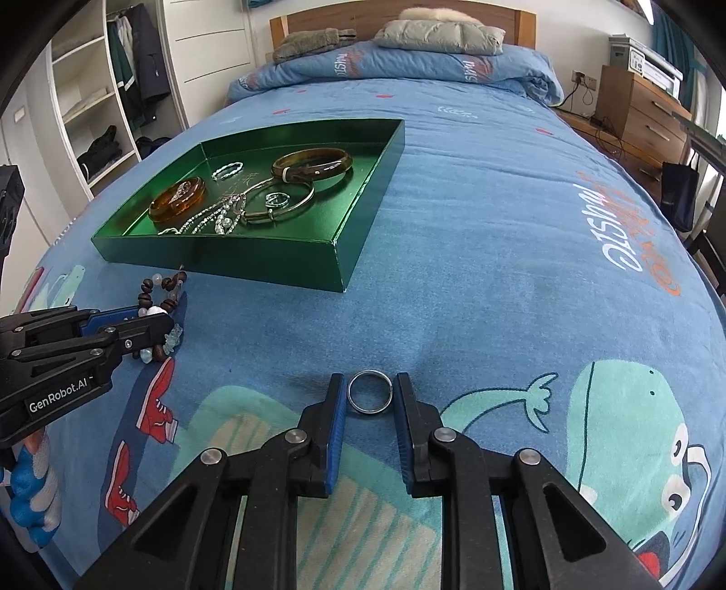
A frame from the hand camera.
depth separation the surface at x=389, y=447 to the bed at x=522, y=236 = 6.9 cm
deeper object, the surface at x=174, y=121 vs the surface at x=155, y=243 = The surface at x=174, y=121
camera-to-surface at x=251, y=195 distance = 22.2 cm
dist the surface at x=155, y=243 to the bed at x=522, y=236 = 26.2 cm
